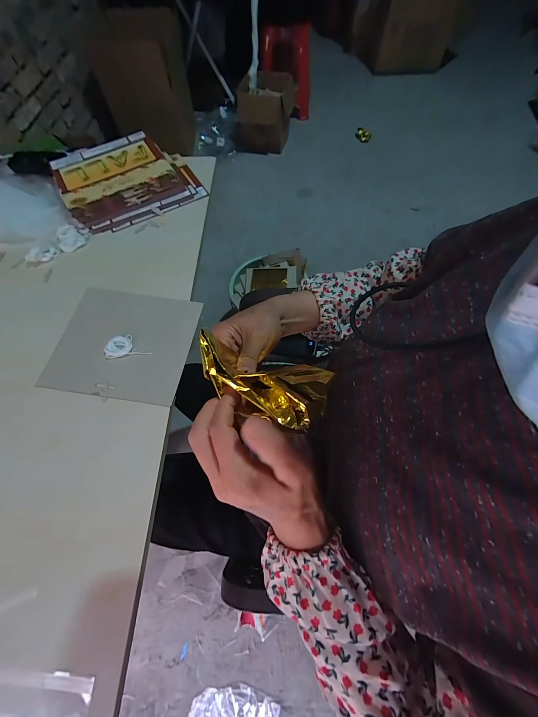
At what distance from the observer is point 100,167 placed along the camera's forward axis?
49.7 cm

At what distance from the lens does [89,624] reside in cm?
26.4

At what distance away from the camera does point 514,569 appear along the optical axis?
6.08 inches

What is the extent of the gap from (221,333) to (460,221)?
2.758 metres

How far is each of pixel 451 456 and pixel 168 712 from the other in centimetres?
126.5

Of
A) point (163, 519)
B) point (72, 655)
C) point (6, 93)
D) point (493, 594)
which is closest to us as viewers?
point (493, 594)

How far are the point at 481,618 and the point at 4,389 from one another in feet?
1.754

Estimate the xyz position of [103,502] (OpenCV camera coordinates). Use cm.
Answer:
(-19.0, 16.4, 30.9)

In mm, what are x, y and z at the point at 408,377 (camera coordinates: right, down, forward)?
(126, 17, 243)

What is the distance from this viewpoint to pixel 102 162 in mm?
501

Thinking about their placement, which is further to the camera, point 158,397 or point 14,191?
point 14,191

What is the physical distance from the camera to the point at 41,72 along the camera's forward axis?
3.935ft

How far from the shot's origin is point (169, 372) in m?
0.372

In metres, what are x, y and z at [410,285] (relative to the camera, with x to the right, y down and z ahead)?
(0.149, -0.077, 0.284)

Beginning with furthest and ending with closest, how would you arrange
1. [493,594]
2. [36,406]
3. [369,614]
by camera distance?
[36,406]
[369,614]
[493,594]

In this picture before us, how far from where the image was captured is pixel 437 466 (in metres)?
0.199

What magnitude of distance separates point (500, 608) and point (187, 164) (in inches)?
29.70

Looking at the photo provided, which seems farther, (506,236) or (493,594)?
(506,236)

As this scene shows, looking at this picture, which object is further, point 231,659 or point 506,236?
point 231,659

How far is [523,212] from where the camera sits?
0.221 m

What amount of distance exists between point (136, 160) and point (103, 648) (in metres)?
0.698

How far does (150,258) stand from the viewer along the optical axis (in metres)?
0.480

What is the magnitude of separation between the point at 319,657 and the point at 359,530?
0.097m
